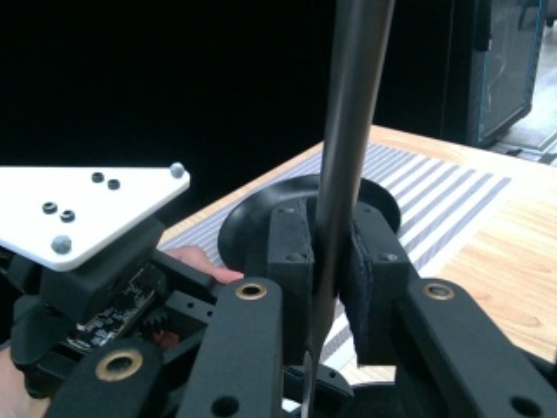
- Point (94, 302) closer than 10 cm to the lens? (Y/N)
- N.
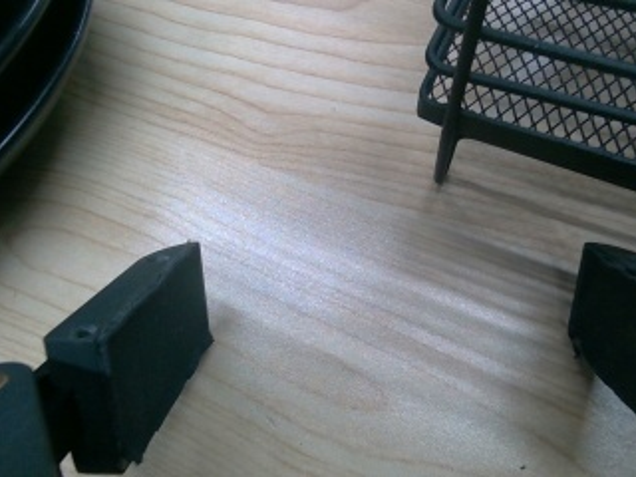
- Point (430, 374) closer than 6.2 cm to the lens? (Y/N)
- N.
